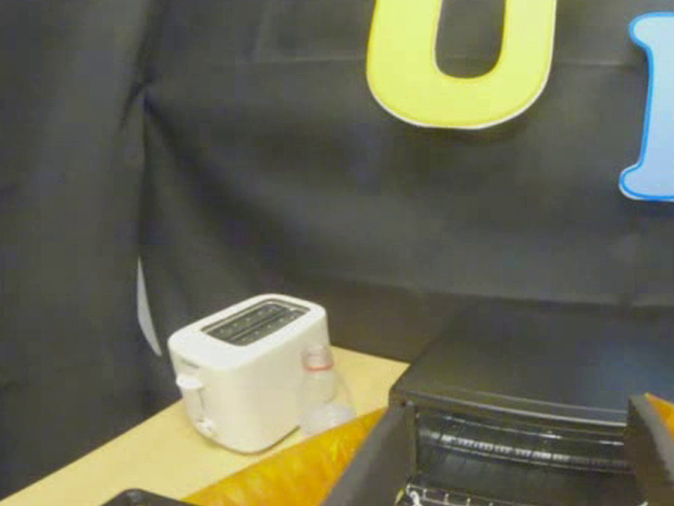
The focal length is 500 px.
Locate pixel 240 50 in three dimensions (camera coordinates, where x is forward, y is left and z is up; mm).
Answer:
(864, 213, 423)

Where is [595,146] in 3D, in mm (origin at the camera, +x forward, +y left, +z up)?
(604, -364, 171)

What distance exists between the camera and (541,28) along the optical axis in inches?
23.19

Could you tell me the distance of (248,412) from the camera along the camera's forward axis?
22.78 inches

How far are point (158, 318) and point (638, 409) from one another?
1.153 metres

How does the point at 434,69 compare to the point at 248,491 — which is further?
the point at 434,69

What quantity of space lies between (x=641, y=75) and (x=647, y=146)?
4.79 inches

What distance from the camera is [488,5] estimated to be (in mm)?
640

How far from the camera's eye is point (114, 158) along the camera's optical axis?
94.4cm

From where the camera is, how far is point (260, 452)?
60.1 centimetres

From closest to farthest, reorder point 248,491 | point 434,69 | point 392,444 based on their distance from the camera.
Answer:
point 248,491, point 392,444, point 434,69

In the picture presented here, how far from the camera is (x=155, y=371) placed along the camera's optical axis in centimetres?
111.9

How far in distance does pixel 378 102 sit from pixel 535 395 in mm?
560

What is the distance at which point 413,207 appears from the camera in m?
0.767

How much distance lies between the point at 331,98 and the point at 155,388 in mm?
871

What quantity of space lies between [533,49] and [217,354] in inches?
25.01

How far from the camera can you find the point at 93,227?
928 mm

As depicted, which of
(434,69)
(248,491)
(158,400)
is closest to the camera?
(248,491)

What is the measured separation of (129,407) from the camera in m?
1.030

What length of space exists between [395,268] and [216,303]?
45.1 cm

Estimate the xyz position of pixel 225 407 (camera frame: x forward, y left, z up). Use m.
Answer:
(0.568, 0.150, -0.214)

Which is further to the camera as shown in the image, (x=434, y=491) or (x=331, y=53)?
(x=331, y=53)

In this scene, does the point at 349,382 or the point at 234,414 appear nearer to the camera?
the point at 234,414
